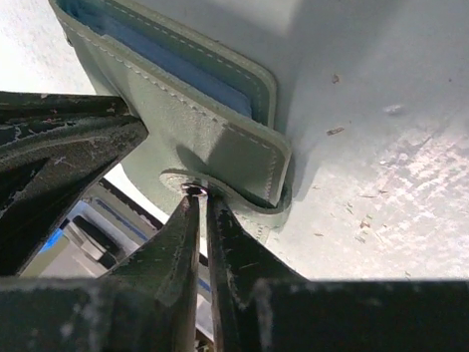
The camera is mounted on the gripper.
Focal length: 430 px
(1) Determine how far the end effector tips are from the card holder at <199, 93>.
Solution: Distance is 5.5 cm.
